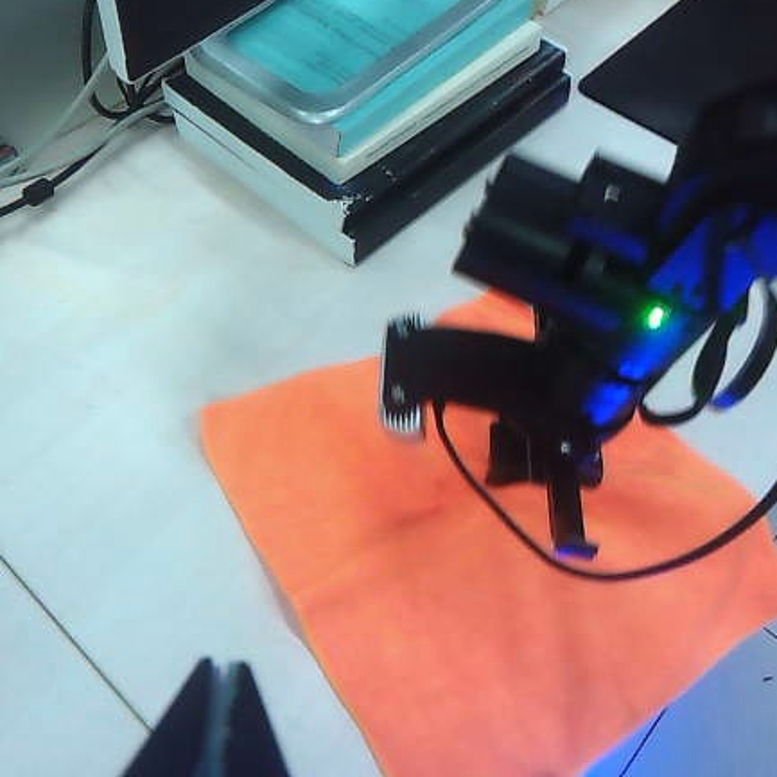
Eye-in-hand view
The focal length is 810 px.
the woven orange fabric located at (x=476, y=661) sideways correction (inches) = right 4.1
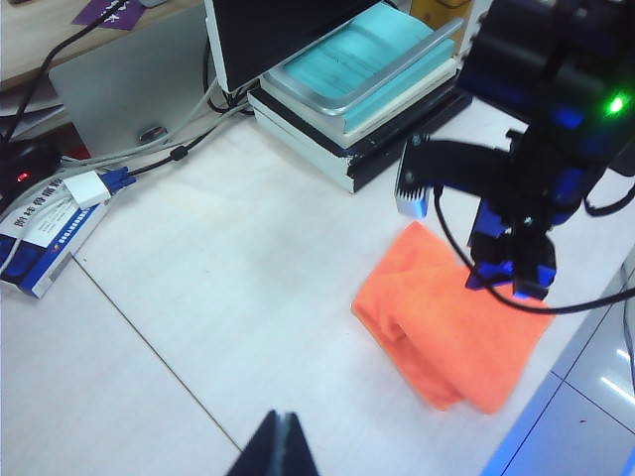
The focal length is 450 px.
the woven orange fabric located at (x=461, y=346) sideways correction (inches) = right 6.2
